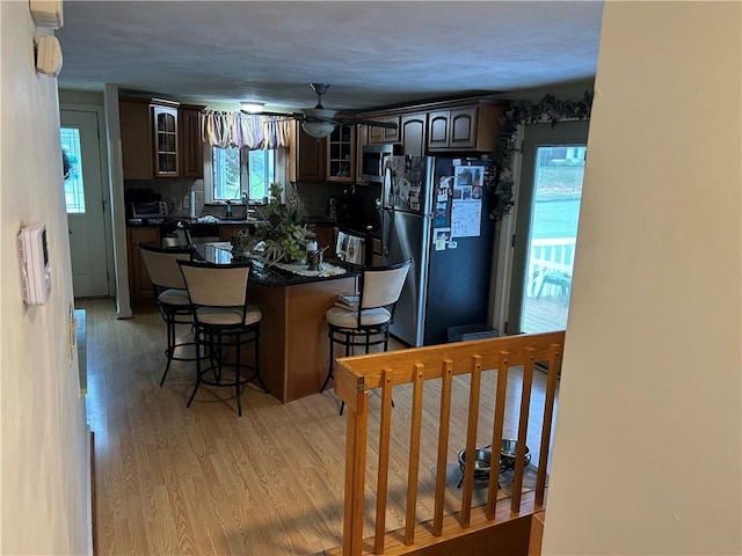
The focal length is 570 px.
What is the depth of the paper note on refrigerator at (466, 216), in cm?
508.6
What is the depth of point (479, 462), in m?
3.107
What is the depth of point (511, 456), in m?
3.084
